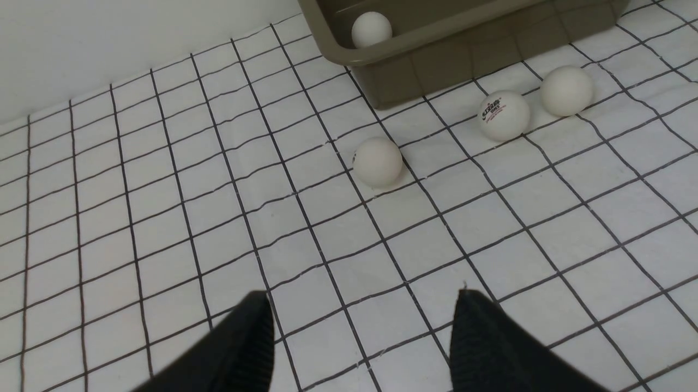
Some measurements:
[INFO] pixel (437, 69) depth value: 420 millimeters
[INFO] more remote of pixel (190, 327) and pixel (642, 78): pixel (642, 78)
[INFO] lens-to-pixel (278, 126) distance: 465 millimeters
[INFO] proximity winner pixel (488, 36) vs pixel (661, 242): pixel (661, 242)
